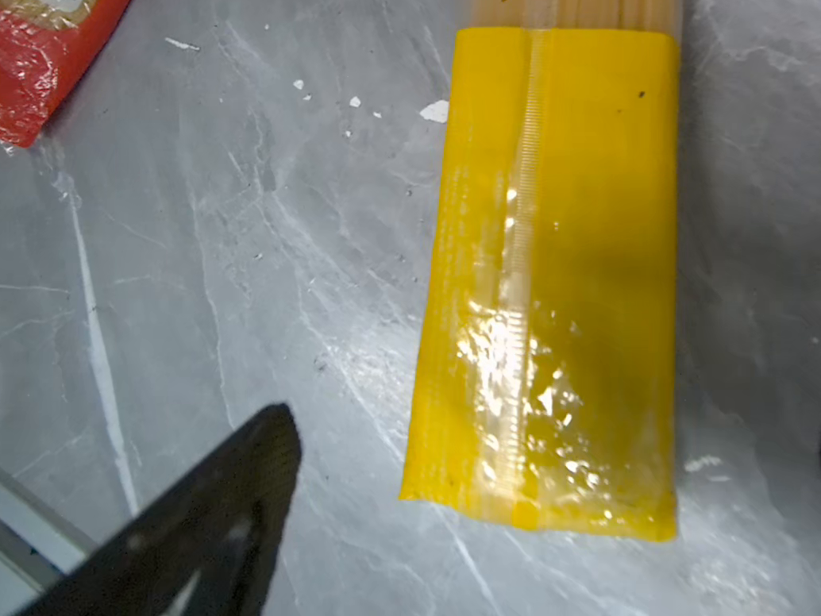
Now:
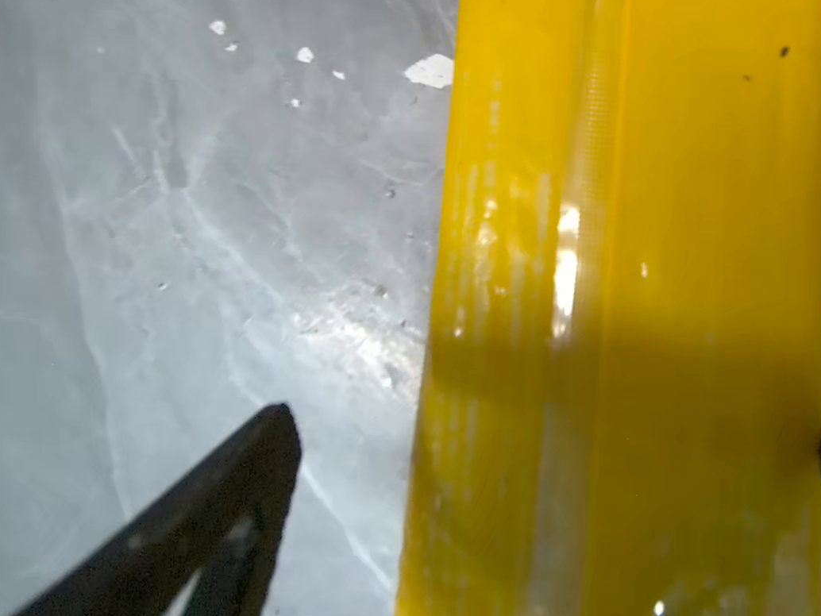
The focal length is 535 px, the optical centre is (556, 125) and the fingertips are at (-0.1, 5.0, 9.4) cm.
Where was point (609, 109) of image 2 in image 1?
[537, 131]
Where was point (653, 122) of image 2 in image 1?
[563, 139]
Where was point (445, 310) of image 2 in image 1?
[439, 256]
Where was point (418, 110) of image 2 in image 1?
[428, 137]
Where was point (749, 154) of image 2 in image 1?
[621, 159]
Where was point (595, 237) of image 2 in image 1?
[528, 207]
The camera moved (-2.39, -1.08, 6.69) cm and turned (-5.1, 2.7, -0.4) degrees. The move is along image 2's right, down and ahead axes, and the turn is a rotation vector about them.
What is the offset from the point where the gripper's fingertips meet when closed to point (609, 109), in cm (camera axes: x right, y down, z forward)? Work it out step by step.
Same point in image 1: (537, 131)
Lens distortion: small
Without the rotation = (537, 131) rotated by (5.1, -2.7, 0.4) degrees = (512, 83)
Parallax in x = 512 - 609 = -97 px
Pixels from centre = 512 - 556 = -44 px
Depth = (focal length * move right - pixels from centre * move ahead) / parallax = (535 * (-2.39) - (-44) * 6.69) / (-97) = (-1278.65 - (-294.36)) / (-97) = -984.29 / (-97) = 10.1 cm
Right of the camera = (x - centre x) * depth / focal length = (609 - 556) * 10.1 / 535 = 1.0 cm
Down from the camera = (y - centre y) * depth / focal length = (109 - 125) * 10.1 / 535 = -0.3 cm
Offset = (right, down, depth) - fingertips = (1.0, -0.3, 10.1) - (-0.1, 5.0, 9.4) = (1.1, -5.3, 0.7) cm
Between the fingers? no
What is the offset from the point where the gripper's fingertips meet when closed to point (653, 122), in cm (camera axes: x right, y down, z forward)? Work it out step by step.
Same point in image 1: (563, 139)
Lens distortion: small
Without the rotation = (563, 139) rotated by (5.1, -2.7, 0.4) degrees = (538, 91)
Parallax in x = 538 - 653 = -115 px
Pixels from centre = 538 - 556 = -18 px
Depth = (focal length * move right - pixels from centre * move ahead) / parallax = (535 * (-2.39) - (-18) * 6.69) / (-115) = (-1278.65 - (-120.42)) / (-115) = -1158.23 / (-115) = 10.1 cm
Right of the camera = (x - centre x) * depth / focal length = (653 - 556) * 10.1 / 535 = 1.8 cm
Down from the camera = (y - centre y) * depth / focal length = (122 - 125) * 10.1 / 535 = -0.1 cm
Offset = (right, down, depth) - fingertips = (1.8, -0.1, 10.1) - (-0.1, 5.0, 9.4) = (1.9, -5.1, 0.7) cm
Between the fingers? no
